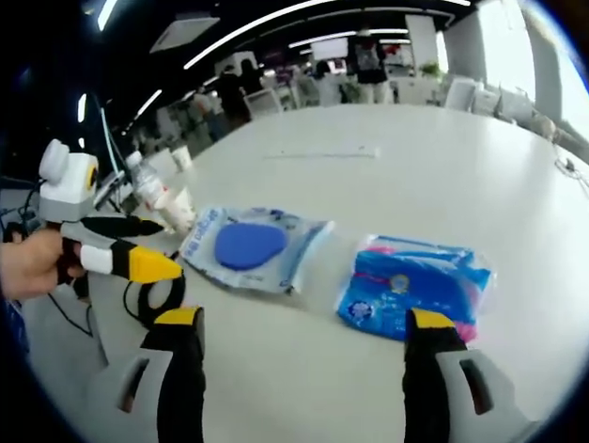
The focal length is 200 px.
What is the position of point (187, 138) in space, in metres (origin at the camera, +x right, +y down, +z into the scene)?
(-2.755, -2.112, 4.251)

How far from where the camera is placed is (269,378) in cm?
13.1

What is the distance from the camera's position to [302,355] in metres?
0.143

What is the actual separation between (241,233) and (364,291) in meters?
0.175

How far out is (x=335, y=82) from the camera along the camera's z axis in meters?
2.365

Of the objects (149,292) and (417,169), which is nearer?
(149,292)

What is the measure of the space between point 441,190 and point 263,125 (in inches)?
32.18

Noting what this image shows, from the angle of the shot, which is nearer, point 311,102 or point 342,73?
point 342,73

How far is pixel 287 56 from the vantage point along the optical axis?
8.330 ft

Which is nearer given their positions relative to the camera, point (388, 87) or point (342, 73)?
point (388, 87)

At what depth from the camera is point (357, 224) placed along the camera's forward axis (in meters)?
0.240

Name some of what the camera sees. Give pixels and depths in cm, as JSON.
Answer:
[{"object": "bag", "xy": [248, 246], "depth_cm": 24.5}, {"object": "coil", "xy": [159, 297], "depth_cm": 22.8}, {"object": "packet", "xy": [415, 288], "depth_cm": 14.6}, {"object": "bottle", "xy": [147, 187], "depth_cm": 28.2}]

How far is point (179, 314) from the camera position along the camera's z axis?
87 mm

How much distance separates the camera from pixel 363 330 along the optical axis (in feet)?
0.470

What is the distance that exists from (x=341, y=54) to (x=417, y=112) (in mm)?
2768

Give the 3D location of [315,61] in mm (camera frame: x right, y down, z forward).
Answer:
(295, -2534, 2391)

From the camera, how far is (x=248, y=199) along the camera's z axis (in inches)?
14.03

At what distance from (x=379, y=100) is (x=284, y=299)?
2.812 meters
